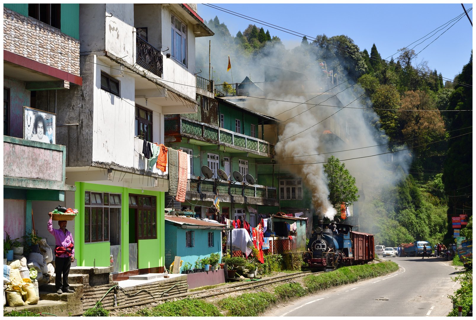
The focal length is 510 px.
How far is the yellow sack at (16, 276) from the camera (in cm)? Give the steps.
Edges: (15, 268), (15, 282)
True size: about 30.9 cm
Size in pixels = 282 - 268 = 14 px
Distance = focal length * true size / size in pixels = 510 * 30.9 / 14 = 1125.6 cm
